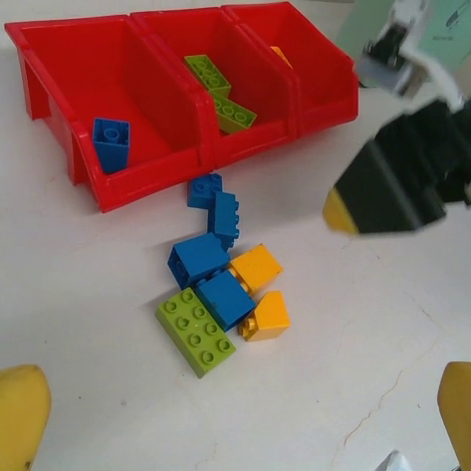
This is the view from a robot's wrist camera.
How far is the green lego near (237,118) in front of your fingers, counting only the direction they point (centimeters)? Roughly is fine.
about 39 cm
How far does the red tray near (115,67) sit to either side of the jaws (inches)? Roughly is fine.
5 in to the left
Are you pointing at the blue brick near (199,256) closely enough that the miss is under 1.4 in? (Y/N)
N
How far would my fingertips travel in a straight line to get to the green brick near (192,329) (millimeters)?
about 213 mm
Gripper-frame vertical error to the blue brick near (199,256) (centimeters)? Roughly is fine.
8 cm down
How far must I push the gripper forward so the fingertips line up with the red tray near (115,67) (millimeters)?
about 393 mm
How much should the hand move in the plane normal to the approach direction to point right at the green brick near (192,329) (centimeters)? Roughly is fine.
4 cm to the left, 12 cm down
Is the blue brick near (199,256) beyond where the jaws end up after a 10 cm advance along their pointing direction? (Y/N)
Y
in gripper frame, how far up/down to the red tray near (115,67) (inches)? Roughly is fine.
2 in up
